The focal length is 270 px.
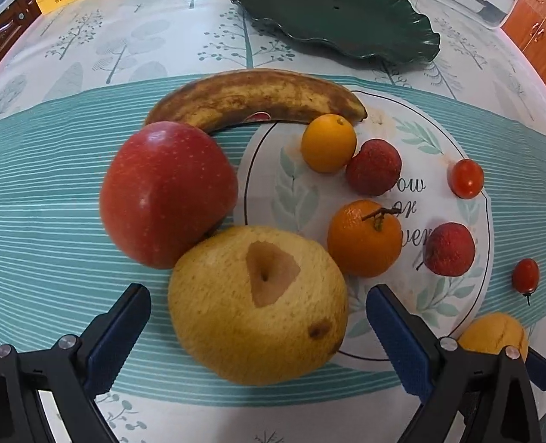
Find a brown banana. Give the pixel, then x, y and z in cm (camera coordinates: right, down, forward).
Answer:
(257, 99), at (-0.9, -7.1, 14.3)

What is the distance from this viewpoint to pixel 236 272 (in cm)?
8.6

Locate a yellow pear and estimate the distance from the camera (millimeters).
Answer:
[257, 303], 83 millimeters

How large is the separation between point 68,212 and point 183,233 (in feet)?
0.376

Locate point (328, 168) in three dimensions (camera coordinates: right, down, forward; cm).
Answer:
(3.2, -3.0, 14.7)

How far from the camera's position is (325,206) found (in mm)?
154

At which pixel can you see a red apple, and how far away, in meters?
[167,191], 0.088 meters

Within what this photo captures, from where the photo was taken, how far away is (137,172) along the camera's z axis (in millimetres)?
86

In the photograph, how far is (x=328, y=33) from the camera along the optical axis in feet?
0.671

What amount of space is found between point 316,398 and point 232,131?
0.560ft

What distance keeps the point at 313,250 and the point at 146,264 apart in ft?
0.221

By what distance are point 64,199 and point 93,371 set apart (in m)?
0.140

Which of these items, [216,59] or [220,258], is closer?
[220,258]

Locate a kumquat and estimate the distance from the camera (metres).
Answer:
[328, 142], 0.135 metres

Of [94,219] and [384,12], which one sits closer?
[94,219]

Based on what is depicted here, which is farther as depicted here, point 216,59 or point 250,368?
point 216,59

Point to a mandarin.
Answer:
[365, 237]

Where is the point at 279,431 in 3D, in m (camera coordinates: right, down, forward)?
(0.006, 0.117, 0.113)

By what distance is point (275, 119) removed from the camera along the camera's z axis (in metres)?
0.158

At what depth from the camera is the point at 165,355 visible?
0.399ft

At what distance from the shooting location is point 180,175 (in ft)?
0.295

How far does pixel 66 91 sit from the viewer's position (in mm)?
173
